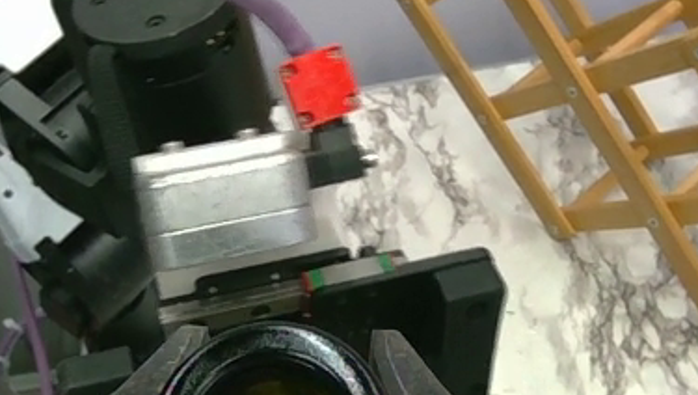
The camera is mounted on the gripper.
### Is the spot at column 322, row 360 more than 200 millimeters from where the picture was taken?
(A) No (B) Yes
(A) No

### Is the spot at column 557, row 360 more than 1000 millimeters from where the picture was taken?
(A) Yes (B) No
(B) No

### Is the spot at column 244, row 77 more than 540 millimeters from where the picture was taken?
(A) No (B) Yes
(A) No

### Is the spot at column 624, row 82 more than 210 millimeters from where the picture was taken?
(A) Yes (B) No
(A) Yes

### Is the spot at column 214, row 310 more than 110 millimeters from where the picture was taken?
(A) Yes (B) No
(A) Yes

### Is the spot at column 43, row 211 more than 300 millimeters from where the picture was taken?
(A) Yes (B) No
(A) Yes

